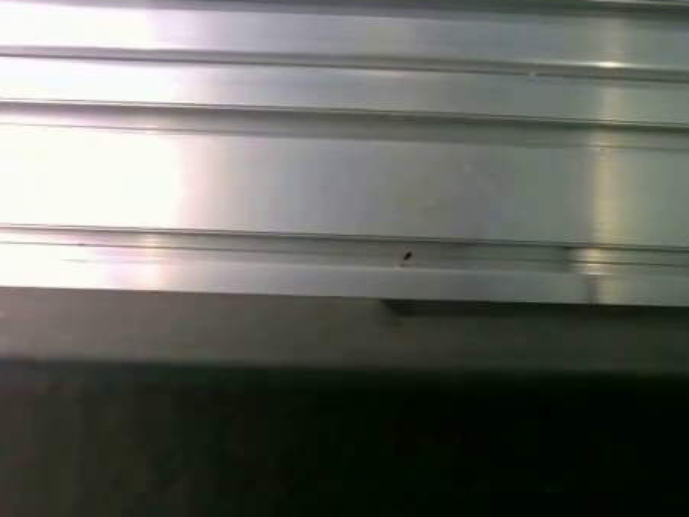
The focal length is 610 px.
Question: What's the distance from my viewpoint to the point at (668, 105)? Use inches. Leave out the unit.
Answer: 7.4

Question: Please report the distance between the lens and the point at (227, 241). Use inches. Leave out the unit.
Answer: 8.1

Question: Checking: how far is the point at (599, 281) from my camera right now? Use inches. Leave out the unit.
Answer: 7.8

